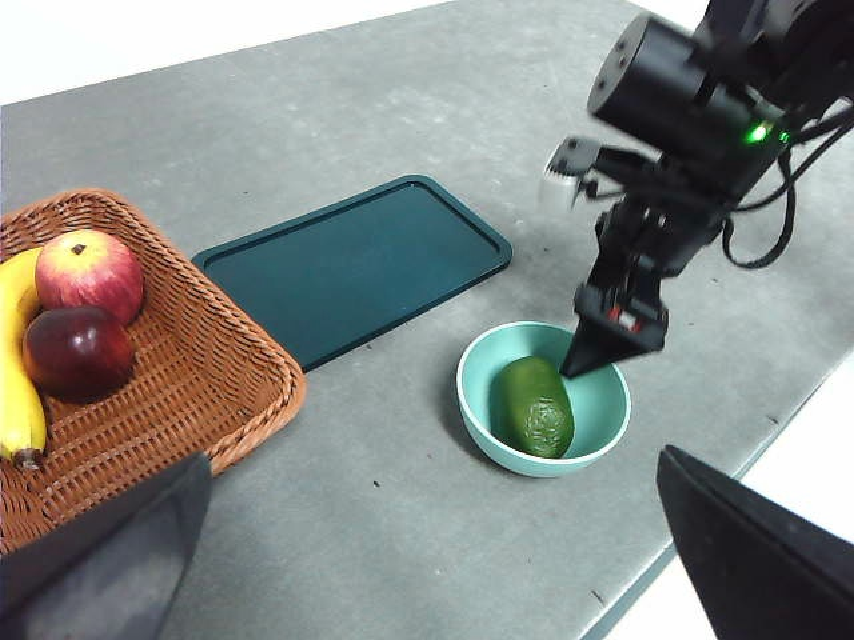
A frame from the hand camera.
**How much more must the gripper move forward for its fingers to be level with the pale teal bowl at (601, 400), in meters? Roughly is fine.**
The forward offset of the pale teal bowl at (601, 400) from the gripper's fingertips along the approach axis is 0.29 m.

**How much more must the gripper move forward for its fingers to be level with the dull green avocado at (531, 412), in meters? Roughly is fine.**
The forward offset of the dull green avocado at (531, 412) from the gripper's fingertips along the approach axis is 0.27 m.

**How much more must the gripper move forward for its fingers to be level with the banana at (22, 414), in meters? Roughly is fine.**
The forward offset of the banana at (22, 414) from the gripper's fingertips along the approach axis is 0.23 m.

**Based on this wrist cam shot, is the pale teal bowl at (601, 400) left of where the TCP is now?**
No

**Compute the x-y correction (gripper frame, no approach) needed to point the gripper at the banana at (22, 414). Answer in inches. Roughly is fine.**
The sideways and vertical offset from the gripper's axis to the banana at (22, 414) is 10 in left and 5 in down.

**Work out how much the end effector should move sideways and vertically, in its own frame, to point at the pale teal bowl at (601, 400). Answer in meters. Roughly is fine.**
Aligning the claw with the pale teal bowl at (601, 400) in the gripper frame takes 0.12 m right and 0.14 m down.

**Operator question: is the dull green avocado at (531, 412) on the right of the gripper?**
Yes

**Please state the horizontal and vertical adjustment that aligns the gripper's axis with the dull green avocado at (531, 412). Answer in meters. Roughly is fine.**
The alignment correction needed for the dull green avocado at (531, 412) in the gripper's frame is 0.06 m right and 0.14 m down.

